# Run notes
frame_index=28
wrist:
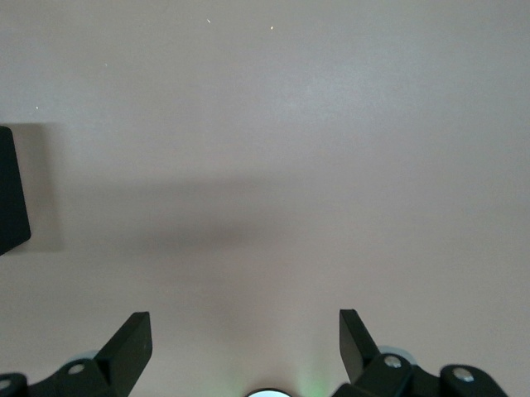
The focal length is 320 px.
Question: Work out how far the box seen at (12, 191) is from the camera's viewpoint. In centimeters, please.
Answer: 59.1 cm

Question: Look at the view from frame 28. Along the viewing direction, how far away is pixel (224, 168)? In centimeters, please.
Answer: 59.7 cm

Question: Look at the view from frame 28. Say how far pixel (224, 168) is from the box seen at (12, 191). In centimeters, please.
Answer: 39.7 cm

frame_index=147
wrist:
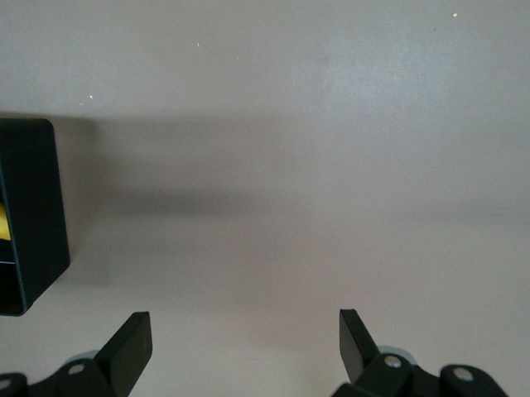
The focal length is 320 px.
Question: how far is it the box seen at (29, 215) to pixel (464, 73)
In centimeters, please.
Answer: 55.1 cm

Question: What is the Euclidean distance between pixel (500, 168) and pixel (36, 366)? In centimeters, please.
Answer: 78.5 cm

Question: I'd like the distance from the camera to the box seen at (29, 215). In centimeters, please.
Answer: 38.4 cm

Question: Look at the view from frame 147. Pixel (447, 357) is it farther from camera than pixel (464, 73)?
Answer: yes

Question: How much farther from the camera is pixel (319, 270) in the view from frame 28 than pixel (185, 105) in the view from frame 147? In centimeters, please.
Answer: 22.4 cm

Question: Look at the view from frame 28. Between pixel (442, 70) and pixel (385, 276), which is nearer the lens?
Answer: pixel (442, 70)

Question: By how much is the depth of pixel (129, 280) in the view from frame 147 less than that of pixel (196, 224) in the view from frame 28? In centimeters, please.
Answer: 13.3 cm

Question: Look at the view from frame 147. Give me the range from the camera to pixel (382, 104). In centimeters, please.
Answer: 39.6 cm

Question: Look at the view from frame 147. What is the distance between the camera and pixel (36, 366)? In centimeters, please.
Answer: 54.9 cm

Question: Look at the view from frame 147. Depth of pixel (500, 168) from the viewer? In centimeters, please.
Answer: 41.2 cm

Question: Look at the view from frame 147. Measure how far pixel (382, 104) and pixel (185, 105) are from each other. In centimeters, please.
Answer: 24.8 cm

